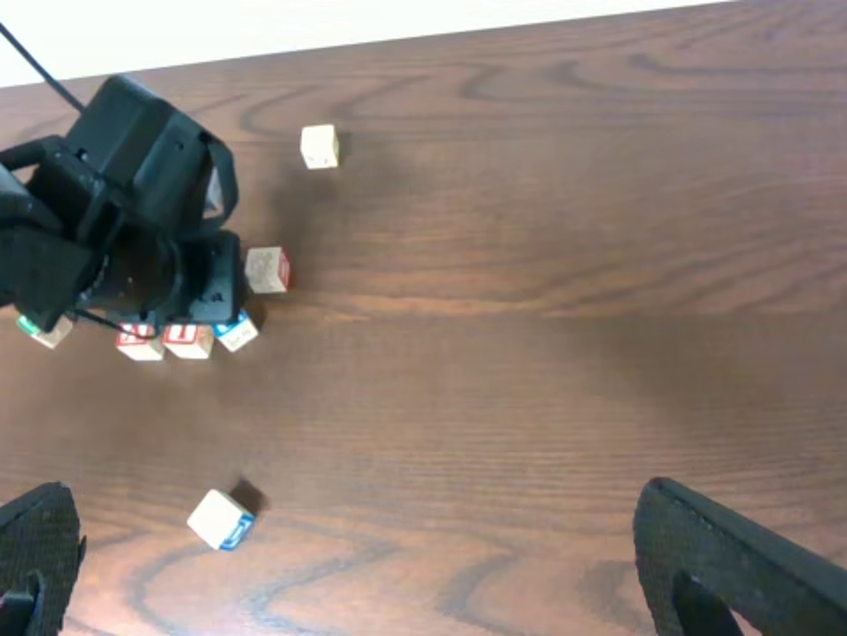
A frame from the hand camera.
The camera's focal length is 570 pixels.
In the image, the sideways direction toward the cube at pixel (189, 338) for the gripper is left.
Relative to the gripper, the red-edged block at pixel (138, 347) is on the left.
